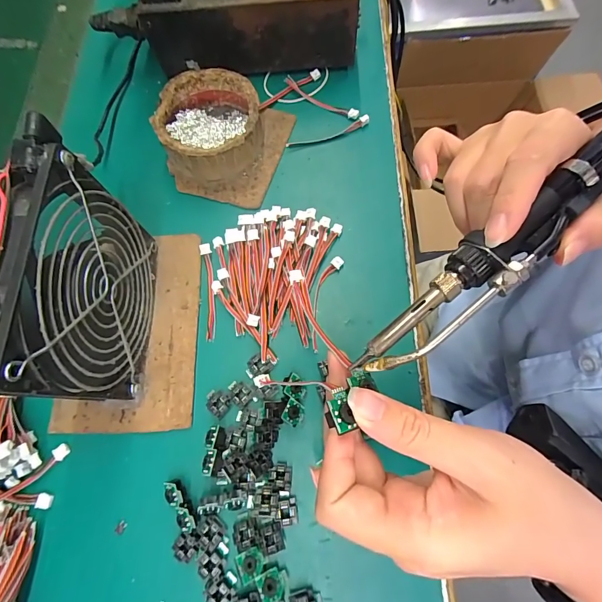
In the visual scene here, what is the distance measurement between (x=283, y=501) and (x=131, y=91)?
1.239ft

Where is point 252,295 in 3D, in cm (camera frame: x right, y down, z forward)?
(-3.6, -0.6, 27.3)

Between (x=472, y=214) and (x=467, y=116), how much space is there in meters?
1.079

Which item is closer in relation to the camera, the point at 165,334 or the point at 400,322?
the point at 400,322

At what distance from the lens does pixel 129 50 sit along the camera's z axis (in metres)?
0.349

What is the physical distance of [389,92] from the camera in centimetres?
32.9

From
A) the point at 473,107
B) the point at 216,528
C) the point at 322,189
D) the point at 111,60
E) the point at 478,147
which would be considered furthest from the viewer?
the point at 473,107

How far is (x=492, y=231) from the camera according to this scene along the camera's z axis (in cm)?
16.2

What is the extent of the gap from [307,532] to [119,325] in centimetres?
17.2

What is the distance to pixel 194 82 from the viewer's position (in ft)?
0.968

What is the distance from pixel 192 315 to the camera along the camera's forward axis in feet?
0.901

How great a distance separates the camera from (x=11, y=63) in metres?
0.384

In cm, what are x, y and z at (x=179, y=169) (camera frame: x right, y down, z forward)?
(-10.3, -11.3, 30.5)

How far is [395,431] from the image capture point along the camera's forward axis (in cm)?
15.3

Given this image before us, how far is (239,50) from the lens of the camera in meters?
0.309

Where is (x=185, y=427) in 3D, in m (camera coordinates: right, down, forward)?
(-0.078, 0.083, 0.254)

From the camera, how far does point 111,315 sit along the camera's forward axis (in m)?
0.223

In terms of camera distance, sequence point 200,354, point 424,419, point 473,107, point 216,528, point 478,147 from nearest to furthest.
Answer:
point 424,419, point 478,147, point 216,528, point 200,354, point 473,107

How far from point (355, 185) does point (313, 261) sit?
8.0cm

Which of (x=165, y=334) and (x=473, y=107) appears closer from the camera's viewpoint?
(x=165, y=334)

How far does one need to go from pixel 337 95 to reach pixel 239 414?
286 millimetres

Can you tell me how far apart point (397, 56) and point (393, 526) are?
476mm
